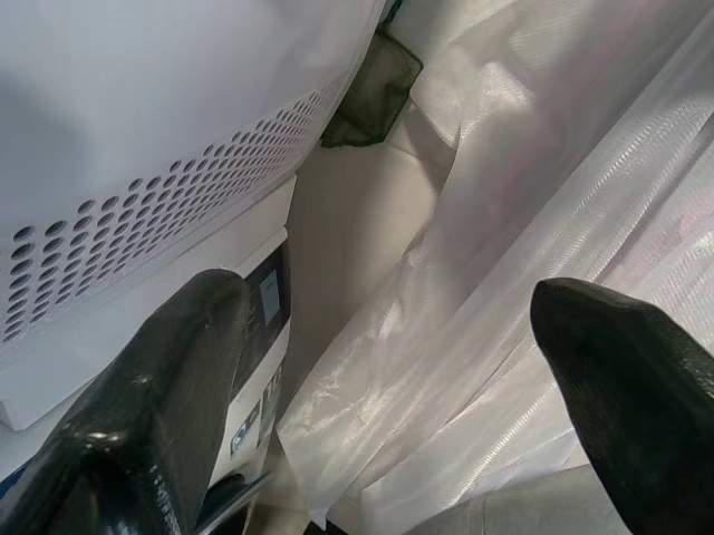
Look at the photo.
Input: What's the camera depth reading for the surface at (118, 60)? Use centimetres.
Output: about 10.2 cm
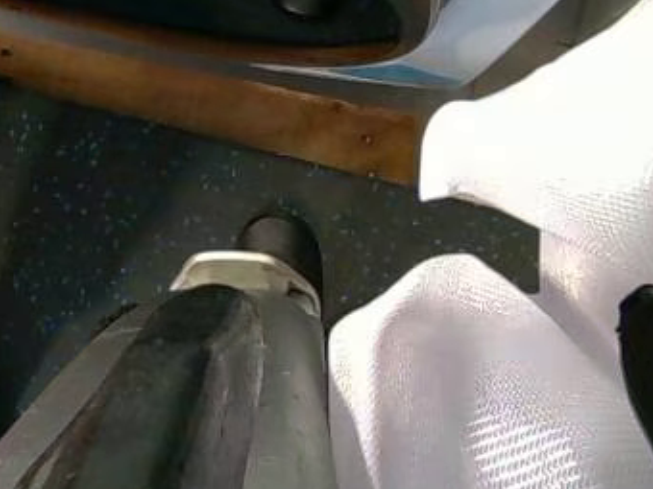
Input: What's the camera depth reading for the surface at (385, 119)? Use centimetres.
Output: about 65.4 cm
